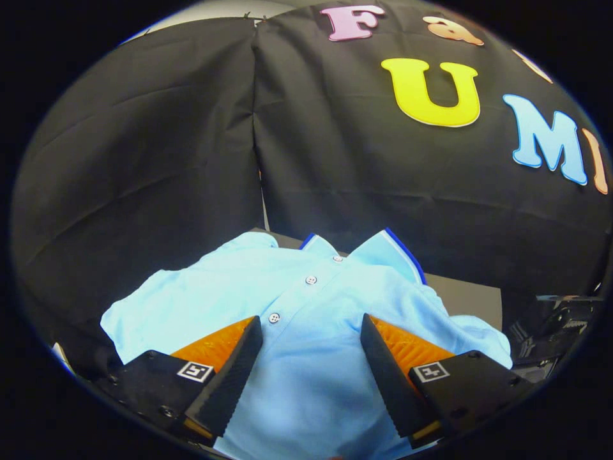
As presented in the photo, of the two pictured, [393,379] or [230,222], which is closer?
[393,379]

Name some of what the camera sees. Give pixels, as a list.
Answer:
- dark worktop (468, 297)
- blue polo shirt (299, 300)

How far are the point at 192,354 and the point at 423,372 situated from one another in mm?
117

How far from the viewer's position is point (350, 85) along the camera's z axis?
51.7 centimetres

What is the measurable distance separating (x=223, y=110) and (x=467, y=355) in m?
0.834

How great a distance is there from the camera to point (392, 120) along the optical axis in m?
0.532

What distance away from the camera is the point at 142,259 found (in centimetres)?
52.9

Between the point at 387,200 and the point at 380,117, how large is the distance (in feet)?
1.060

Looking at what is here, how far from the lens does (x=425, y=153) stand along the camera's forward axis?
0.531m

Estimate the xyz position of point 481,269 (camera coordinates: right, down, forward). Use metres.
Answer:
(0.617, 0.152, 0.538)

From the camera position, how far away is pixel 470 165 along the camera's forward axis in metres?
0.462

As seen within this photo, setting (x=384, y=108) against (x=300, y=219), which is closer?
(x=384, y=108)

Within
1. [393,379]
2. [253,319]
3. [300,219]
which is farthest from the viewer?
[300,219]

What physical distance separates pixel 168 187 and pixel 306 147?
47.5cm

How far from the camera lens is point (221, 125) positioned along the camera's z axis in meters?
0.586

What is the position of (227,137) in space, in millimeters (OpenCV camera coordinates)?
(-273, -362, 613)

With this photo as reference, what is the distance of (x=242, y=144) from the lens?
2.132 ft

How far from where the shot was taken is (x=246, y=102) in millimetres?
599
